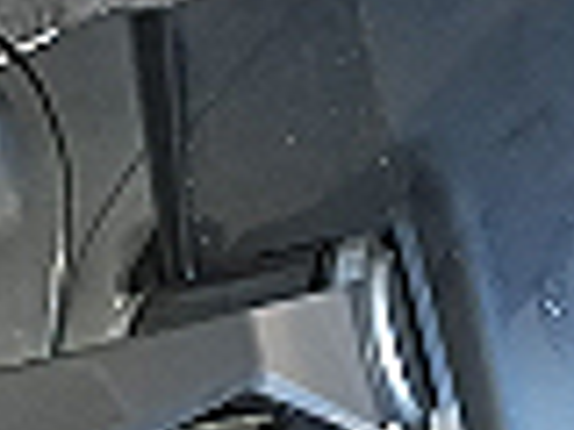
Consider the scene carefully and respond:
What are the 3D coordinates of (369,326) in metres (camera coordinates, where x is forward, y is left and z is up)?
(0.325, -0.044, -0.059)

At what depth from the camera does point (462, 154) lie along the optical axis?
15.43 inches

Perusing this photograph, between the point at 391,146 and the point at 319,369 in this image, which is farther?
the point at 391,146

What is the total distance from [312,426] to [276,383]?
40mm

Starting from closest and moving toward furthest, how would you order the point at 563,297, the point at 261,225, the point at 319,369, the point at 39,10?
the point at 319,369 → the point at 563,297 → the point at 261,225 → the point at 39,10

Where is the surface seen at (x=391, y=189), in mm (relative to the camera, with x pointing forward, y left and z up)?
(435, -73, 17)

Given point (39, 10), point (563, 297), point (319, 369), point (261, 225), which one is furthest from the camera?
point (39, 10)

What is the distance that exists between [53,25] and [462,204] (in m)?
0.696

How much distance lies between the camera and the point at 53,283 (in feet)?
1.721

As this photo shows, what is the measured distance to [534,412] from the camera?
34.8cm

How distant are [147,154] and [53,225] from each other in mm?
102

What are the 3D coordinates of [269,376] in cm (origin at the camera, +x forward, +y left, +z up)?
(25.9, 0.7, -6.7)

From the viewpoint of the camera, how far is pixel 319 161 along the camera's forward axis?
467 millimetres

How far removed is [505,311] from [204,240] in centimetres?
23.9

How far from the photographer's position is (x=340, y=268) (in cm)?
33.7

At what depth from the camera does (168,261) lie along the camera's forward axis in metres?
0.484

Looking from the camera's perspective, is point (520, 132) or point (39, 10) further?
point (39, 10)

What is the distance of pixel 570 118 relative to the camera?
1.202ft

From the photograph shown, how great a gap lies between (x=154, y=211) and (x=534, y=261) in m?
0.281

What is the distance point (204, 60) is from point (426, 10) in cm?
20.1

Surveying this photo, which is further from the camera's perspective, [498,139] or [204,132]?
[204,132]

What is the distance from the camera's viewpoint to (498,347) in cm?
36.2

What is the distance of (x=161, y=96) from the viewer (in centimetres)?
53.2
